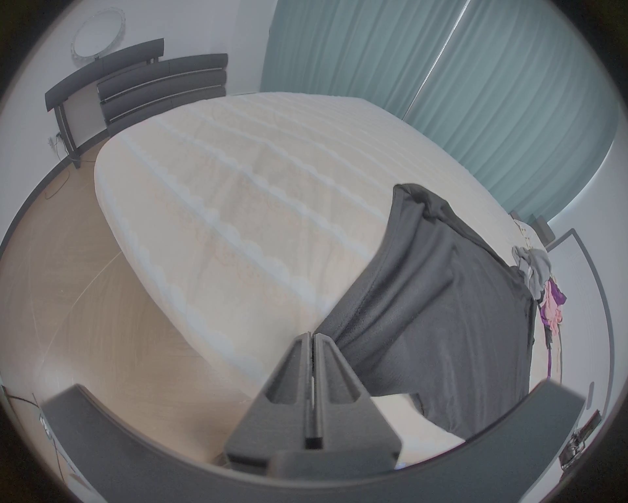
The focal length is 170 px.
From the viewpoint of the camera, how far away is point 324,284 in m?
0.15

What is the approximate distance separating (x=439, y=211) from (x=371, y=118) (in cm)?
58.8

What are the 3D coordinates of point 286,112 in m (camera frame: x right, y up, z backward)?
(-0.067, 0.342, -0.342)

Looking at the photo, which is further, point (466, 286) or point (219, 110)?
point (219, 110)

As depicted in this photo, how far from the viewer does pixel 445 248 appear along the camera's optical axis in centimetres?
20.5

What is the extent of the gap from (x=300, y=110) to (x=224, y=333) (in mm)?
510

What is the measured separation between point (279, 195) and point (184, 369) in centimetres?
54.0

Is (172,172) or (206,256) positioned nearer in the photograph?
(206,256)

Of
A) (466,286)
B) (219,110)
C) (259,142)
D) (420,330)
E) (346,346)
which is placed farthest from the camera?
(219,110)

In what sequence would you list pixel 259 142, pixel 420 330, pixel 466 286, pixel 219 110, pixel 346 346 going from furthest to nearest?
pixel 219 110 → pixel 259 142 → pixel 466 286 → pixel 420 330 → pixel 346 346

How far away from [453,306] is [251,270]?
233 mm

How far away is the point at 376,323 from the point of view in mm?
132

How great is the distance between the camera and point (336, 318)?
0.13 meters

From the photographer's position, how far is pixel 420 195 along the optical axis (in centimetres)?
25.7

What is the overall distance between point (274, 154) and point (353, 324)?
24.4 cm

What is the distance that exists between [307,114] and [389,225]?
37.6 cm

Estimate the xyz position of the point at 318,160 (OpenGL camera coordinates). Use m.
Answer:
(0.008, 0.146, -0.251)

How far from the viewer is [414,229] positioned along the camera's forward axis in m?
0.21

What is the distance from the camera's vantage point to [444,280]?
0.18 metres

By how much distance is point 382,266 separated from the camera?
0.16 meters

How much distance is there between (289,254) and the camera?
0.16m

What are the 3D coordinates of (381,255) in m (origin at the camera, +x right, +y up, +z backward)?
(0.074, -0.004, -0.177)

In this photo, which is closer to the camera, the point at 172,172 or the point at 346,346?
the point at 346,346
